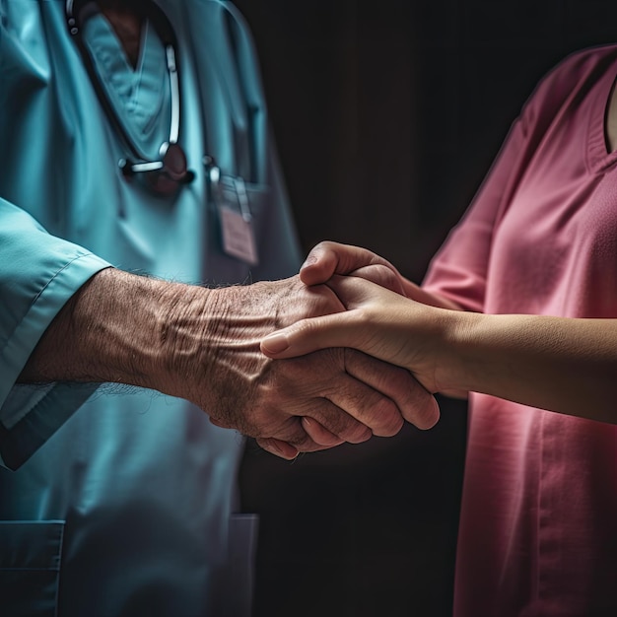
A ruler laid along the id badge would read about 8.5 centimeters.
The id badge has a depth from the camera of 92.1 centimeters.
